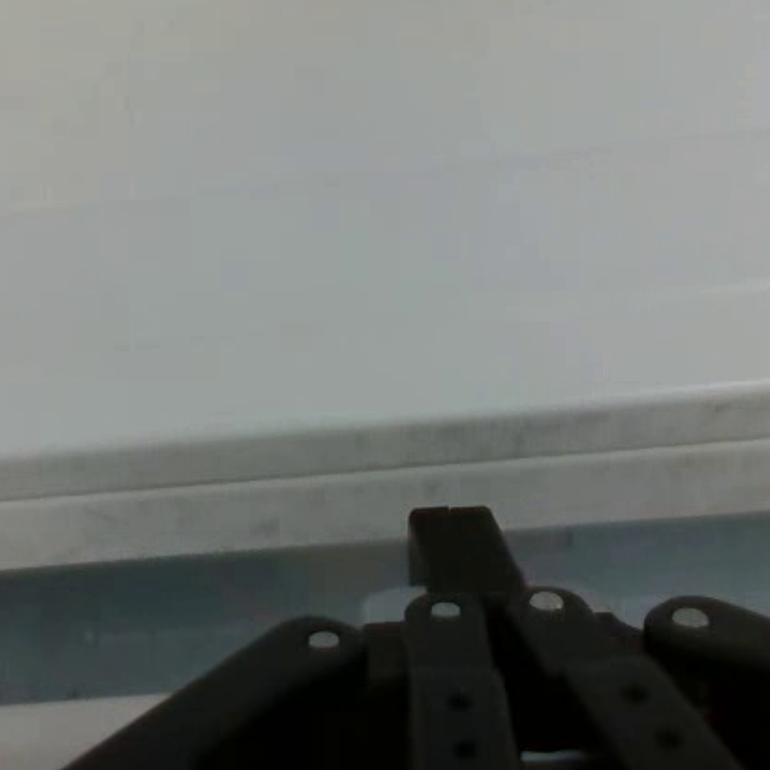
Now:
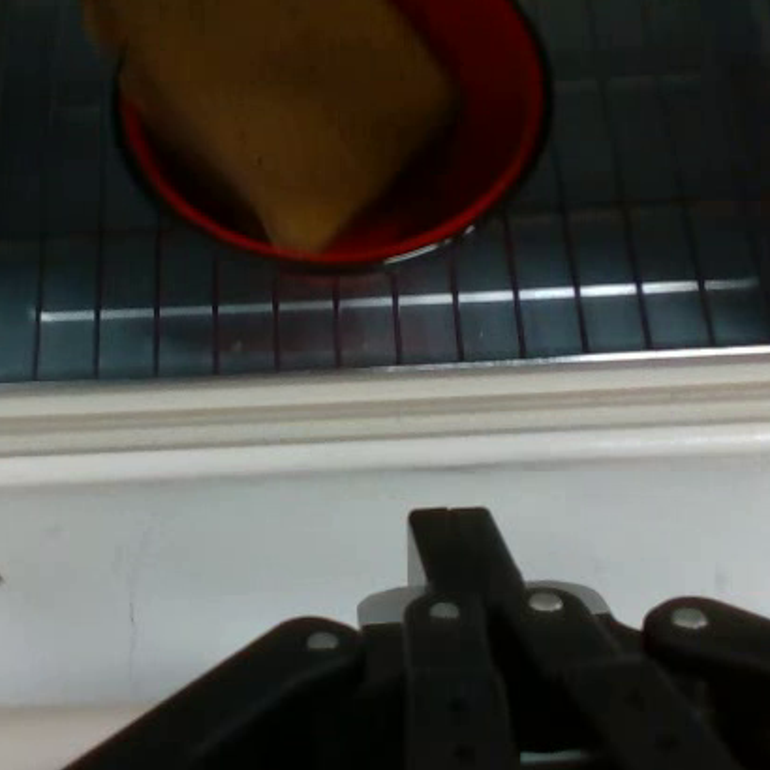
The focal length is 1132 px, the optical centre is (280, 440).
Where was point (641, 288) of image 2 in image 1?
hidden
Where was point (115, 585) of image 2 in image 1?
out of view
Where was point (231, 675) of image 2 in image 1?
on the gripper
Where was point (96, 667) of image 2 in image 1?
out of view
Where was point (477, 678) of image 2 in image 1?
on the gripper
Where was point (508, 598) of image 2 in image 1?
on the gripper
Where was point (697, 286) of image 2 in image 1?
hidden
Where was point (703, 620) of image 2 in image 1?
on the gripper
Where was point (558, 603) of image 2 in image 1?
on the gripper
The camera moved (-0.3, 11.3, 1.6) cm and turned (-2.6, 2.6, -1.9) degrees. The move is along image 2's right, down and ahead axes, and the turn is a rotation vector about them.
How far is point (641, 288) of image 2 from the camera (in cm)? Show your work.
In image 1: hidden, so can't triangulate
Estimated depth ≈ 42.0 cm
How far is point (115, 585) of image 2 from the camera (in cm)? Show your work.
In image 1: out of view, so can't triangulate
Estimated depth ≈ 45.3 cm
